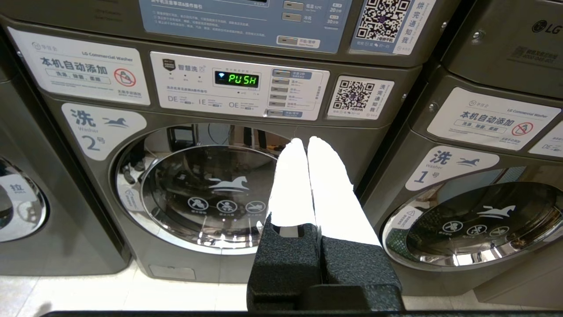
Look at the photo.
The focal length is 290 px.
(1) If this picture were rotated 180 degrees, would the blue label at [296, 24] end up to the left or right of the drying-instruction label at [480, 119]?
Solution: right
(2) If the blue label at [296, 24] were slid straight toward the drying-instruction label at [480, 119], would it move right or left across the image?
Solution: right
